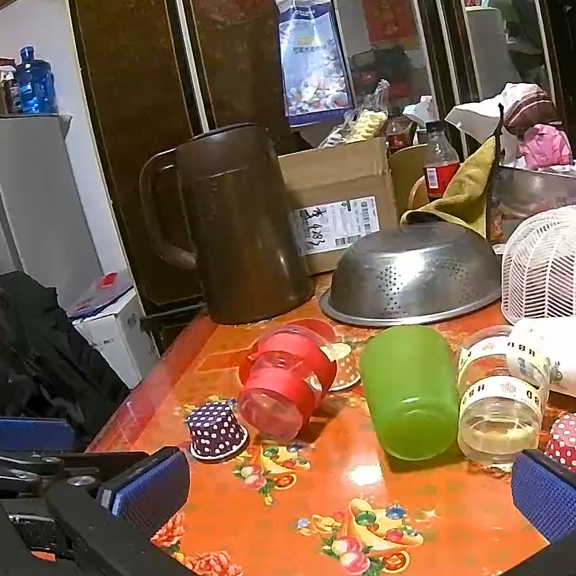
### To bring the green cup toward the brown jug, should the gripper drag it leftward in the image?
Yes.

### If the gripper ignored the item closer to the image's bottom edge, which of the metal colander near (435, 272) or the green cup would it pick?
The metal colander.

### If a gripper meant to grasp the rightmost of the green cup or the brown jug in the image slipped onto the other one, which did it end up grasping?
The brown jug.

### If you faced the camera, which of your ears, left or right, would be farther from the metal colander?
Right.

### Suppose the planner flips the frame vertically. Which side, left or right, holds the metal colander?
Right.

